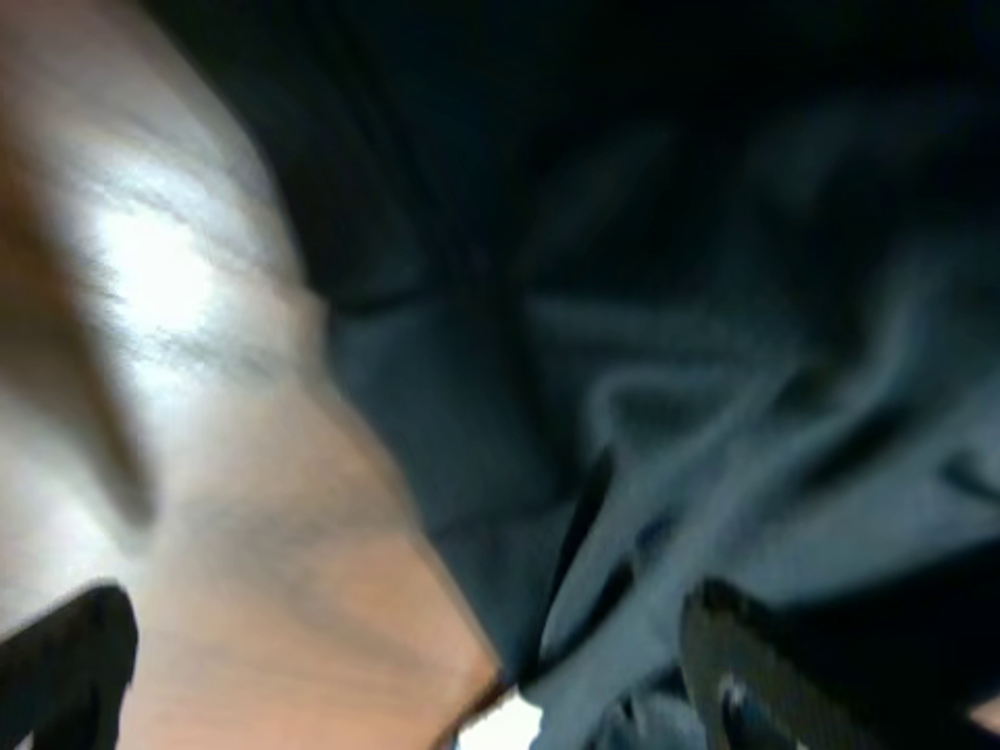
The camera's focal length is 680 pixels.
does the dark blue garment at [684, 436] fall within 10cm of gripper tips Yep
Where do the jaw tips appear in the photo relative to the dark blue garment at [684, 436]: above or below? Below
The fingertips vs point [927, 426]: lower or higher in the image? Lower
